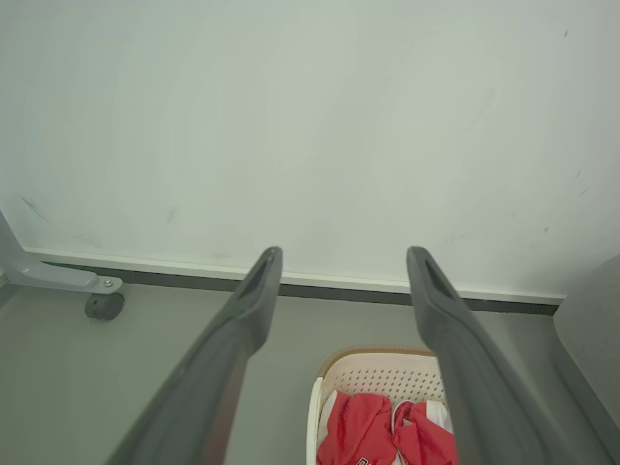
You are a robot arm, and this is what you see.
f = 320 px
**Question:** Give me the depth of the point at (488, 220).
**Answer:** 58.8 cm

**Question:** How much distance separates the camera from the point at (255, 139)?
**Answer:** 52.9 cm

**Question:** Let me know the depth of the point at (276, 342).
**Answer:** 60.4 cm

